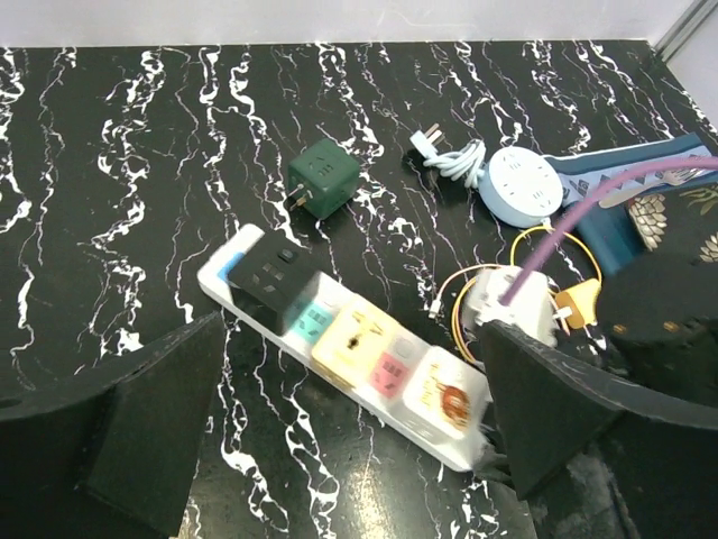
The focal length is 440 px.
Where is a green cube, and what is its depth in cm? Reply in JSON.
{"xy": [322, 179], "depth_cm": 44.5}
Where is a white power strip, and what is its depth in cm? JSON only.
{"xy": [399, 387], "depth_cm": 35.1}
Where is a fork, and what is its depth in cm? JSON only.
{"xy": [674, 179], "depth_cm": 61.4}
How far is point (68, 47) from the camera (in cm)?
54.4
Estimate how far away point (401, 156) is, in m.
0.553
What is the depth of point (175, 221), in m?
0.459
